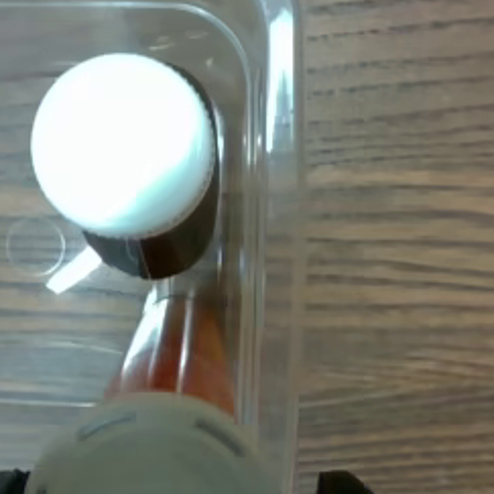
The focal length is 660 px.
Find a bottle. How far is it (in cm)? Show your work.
Position in the image: (125, 129)
Edges: (33, 165), (218, 165)
Size in the image = 218 - 33 = 185 px
True size: about 3.0 cm
Distance = focal length * true size / size in the image = 660 * 3.0 / 185 = 10.7 cm
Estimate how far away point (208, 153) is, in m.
0.107
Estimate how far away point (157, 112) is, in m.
0.103
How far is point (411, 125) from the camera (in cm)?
21.1
